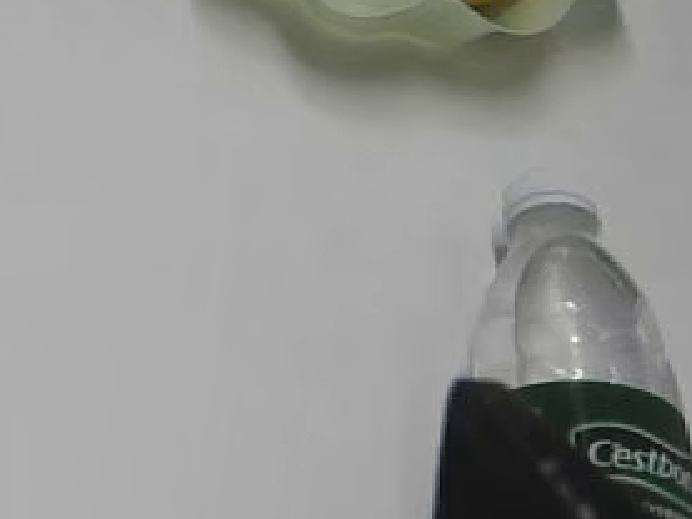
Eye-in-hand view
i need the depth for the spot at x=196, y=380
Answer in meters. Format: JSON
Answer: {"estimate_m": 0.409}
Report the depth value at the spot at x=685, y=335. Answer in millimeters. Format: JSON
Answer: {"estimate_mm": 465}
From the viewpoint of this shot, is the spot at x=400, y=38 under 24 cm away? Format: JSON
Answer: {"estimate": false}
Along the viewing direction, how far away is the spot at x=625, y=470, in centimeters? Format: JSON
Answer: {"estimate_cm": 35.6}
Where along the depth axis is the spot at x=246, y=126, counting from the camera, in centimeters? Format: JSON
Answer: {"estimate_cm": 48.3}
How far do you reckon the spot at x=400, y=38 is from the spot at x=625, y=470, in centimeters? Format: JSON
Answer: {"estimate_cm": 23.3}
